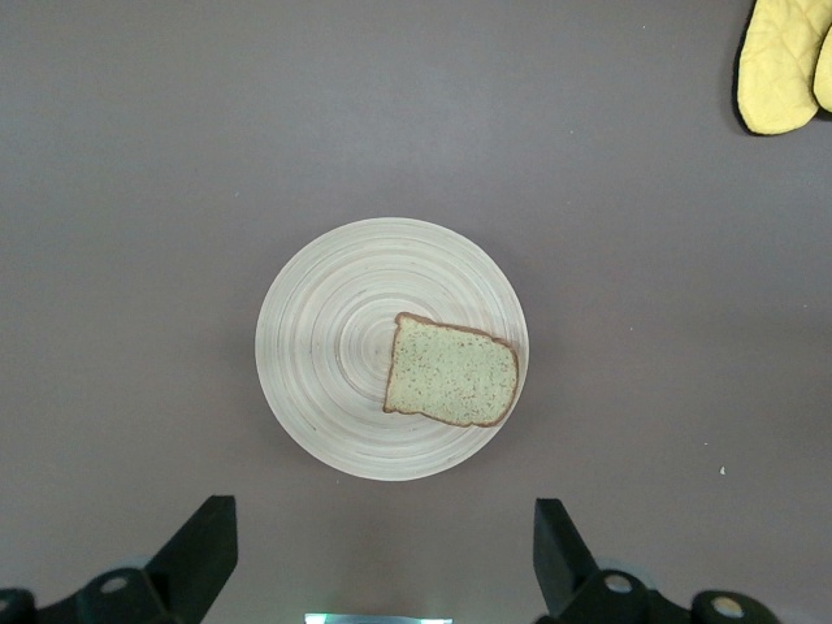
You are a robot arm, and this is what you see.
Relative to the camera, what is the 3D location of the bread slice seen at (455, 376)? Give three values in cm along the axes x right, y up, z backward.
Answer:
[3.9, -6.4, -54.9]
